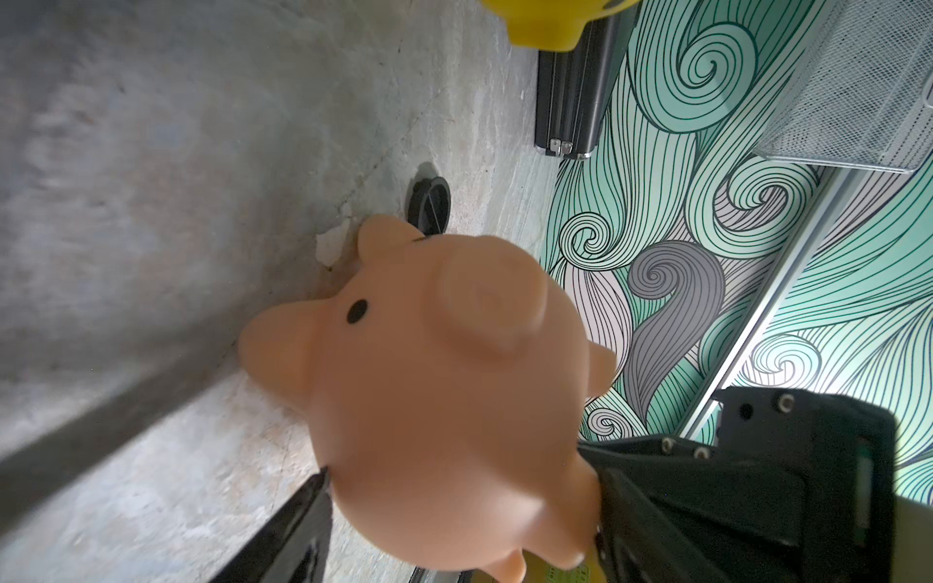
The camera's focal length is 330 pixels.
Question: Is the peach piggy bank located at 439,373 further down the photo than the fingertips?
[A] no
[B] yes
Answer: [A]

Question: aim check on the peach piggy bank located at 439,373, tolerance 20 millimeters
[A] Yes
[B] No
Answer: [B]

